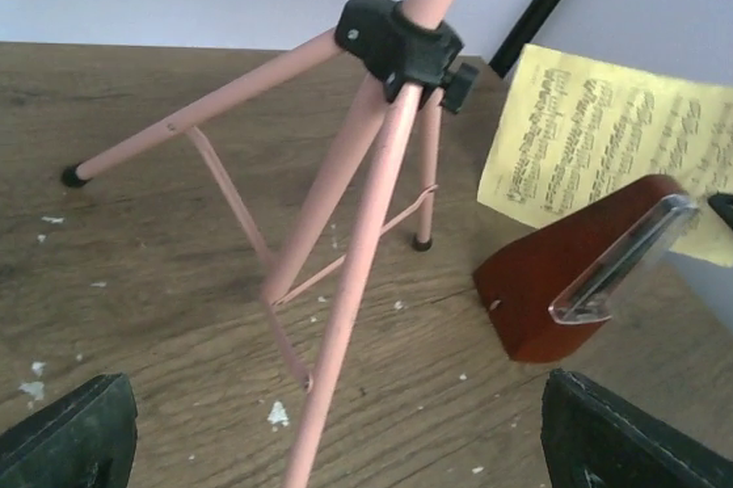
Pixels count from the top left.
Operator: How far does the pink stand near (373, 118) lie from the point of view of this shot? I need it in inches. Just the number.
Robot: 9.9
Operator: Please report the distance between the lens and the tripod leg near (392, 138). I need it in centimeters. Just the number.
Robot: 23.2
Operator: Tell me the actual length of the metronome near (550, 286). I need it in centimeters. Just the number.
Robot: 18.8
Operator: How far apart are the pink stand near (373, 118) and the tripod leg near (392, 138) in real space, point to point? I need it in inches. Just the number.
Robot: 1.0
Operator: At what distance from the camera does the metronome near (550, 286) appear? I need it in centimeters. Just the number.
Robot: 46.1
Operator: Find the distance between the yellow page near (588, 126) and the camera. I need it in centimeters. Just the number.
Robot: 53.3
